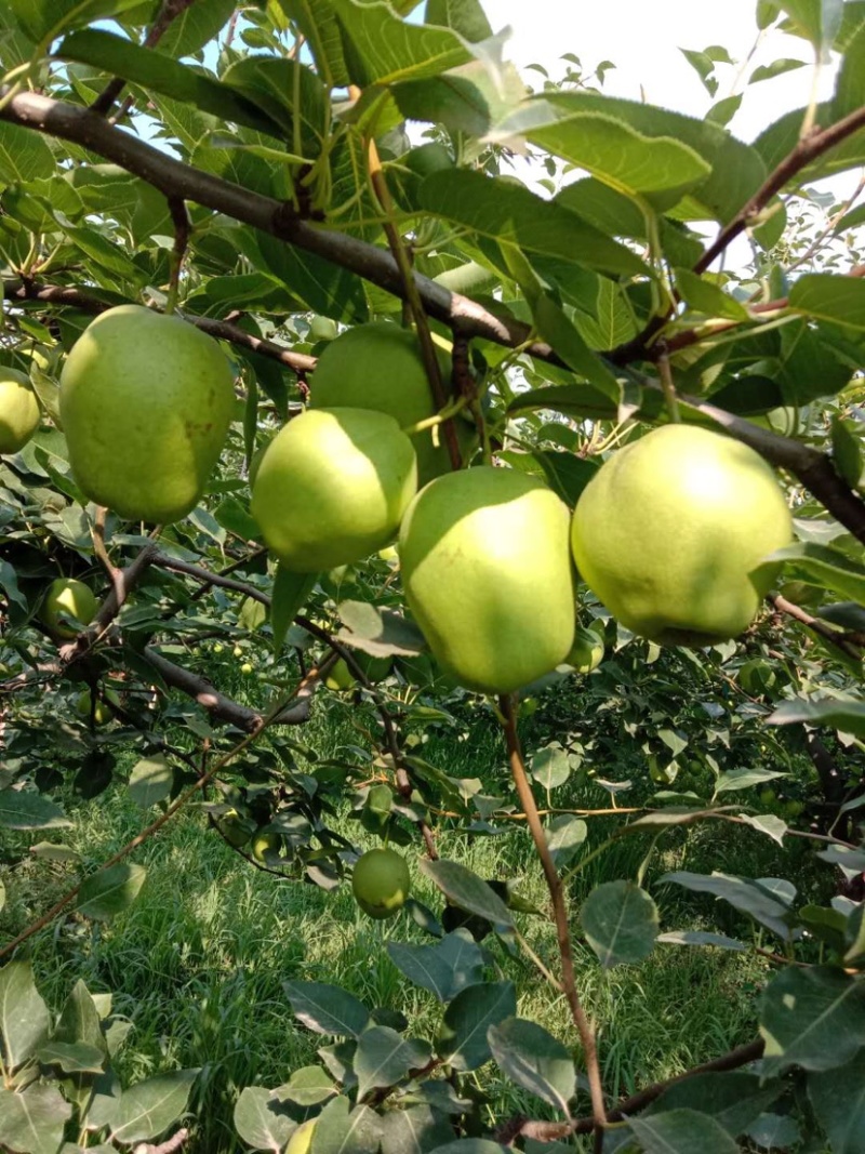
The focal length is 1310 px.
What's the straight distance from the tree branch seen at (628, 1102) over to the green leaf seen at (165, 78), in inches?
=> about 20.1 in
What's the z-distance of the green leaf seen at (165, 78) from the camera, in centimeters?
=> about 55.8 cm
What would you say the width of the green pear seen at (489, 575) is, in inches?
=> about 2.7 in
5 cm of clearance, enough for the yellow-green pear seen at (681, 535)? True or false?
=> false
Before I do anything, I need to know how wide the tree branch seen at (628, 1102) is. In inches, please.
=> about 0.3 in
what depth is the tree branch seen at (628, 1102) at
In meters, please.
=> about 0.624 m
